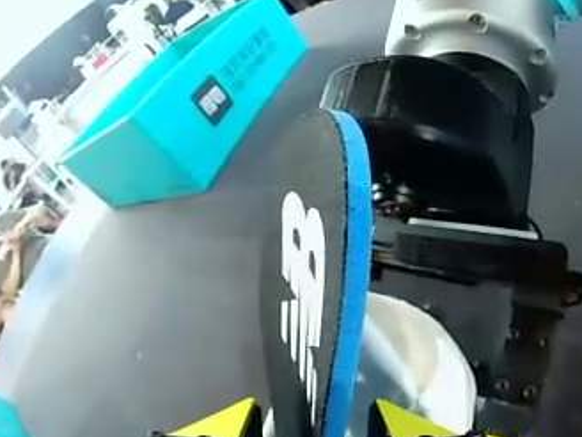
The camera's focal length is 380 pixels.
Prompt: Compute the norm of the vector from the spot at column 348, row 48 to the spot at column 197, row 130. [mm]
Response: I'd say 277 mm.

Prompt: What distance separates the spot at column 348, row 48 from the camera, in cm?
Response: I'd say 55.3 cm.

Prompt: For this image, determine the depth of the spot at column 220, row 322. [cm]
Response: Roughly 30.8 cm from the viewpoint.

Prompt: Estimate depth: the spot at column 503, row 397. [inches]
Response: Approximately 4.4 in.

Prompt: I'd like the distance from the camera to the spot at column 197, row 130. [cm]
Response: 45.9 cm from the camera.

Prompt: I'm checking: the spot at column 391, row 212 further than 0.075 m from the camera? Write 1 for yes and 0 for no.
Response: 1

